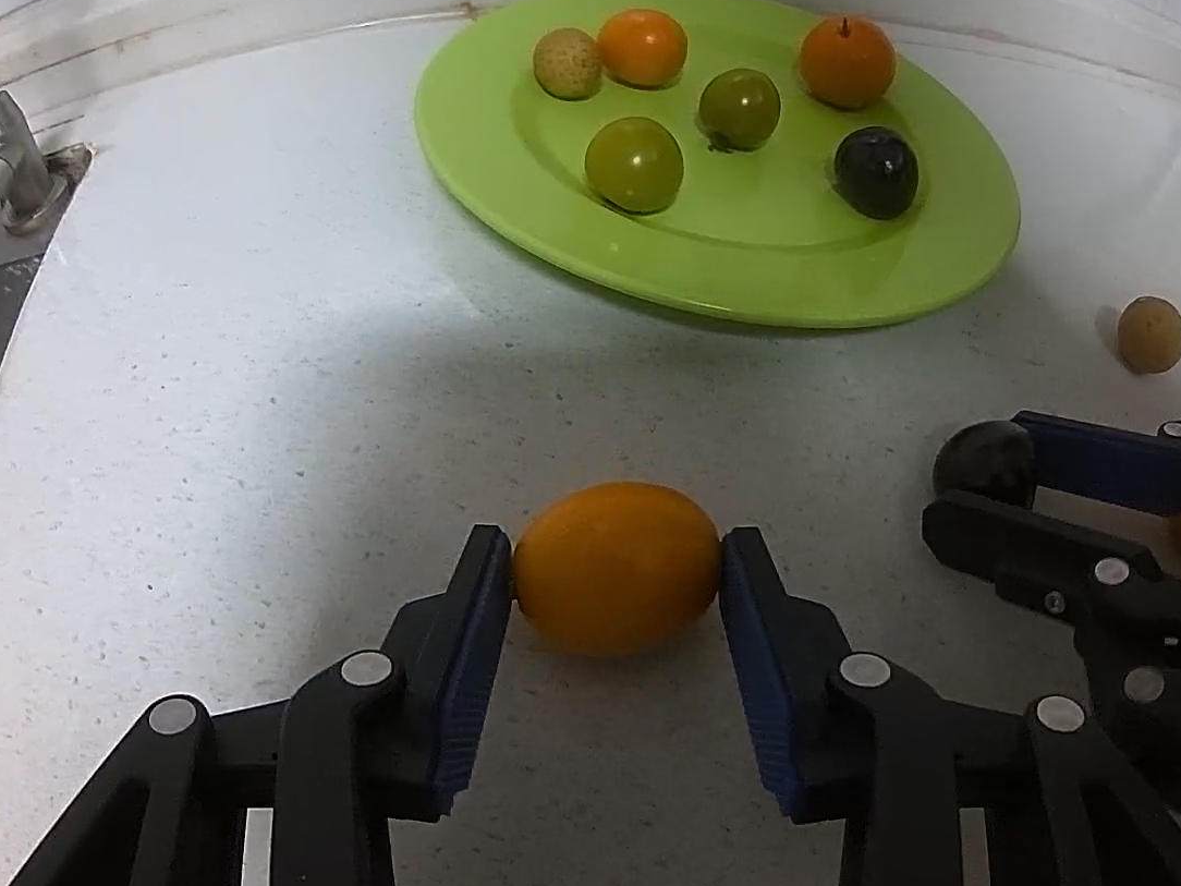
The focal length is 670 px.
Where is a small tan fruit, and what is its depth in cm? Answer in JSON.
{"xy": [564, 60], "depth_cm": 22.2}
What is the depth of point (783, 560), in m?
0.139
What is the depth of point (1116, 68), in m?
0.403
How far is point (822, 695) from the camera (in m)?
0.074
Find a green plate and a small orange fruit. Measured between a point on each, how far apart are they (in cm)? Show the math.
Green plate: pixel (758, 242), depth ≈ 19.3 cm
Small orange fruit: pixel (619, 567), depth ≈ 10.6 cm
Offset across the image ≈ 8.2 cm
Depth offset = 19.3 - 10.6 = 8.7 cm
Distance = sqrt(offset across the image^2 + depth offset^2) = sqrt(8.2^2 + 8.7^2) = 12.0 cm
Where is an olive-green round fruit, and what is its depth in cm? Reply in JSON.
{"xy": [740, 105], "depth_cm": 20.8}
